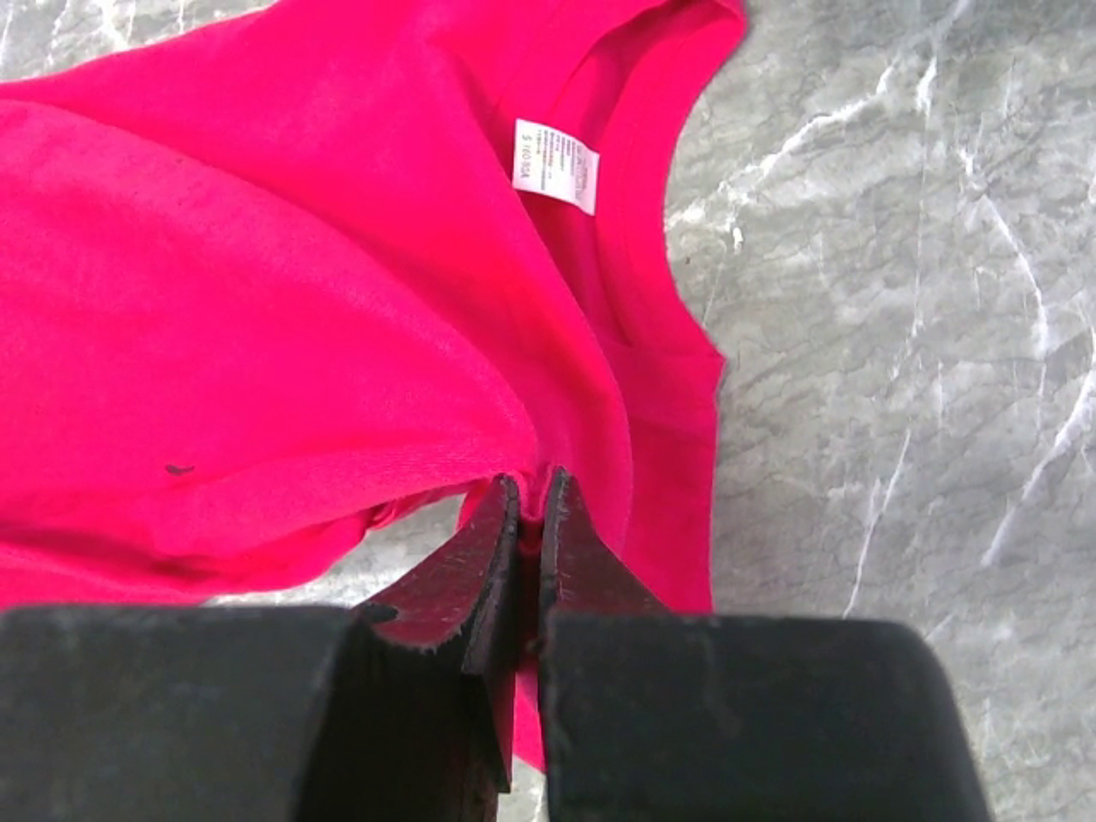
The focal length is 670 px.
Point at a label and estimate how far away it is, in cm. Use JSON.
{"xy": [553, 163], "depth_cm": 25.3}
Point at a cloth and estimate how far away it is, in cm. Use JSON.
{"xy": [291, 309], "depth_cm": 24.4}
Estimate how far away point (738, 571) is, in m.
0.26
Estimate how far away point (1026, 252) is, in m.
0.25
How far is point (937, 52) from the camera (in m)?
0.26
